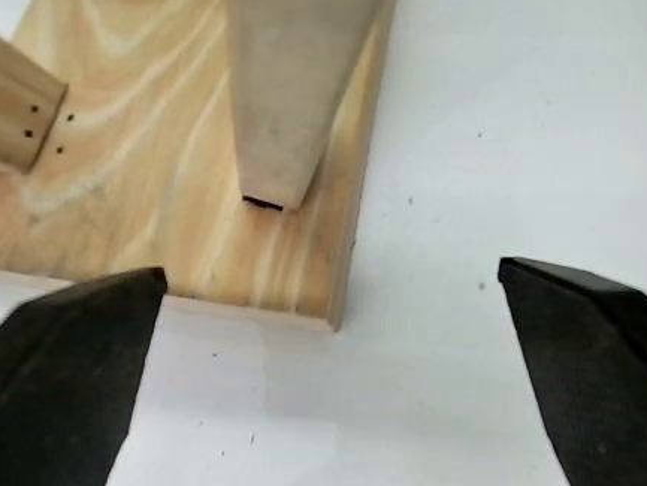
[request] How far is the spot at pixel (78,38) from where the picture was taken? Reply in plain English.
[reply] 193 millimetres from the camera.
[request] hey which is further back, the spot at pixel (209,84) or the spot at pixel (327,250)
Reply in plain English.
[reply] The spot at pixel (209,84), by depth.
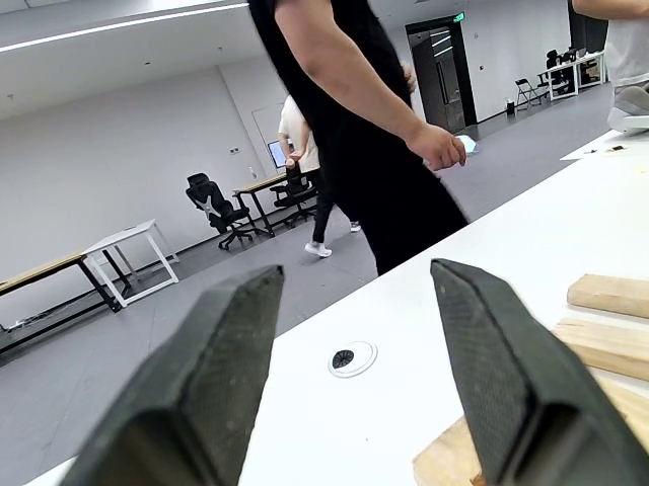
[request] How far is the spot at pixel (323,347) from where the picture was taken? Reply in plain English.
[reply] 417 millimetres from the camera.
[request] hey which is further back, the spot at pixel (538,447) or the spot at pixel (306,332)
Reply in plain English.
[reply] The spot at pixel (306,332), by depth.
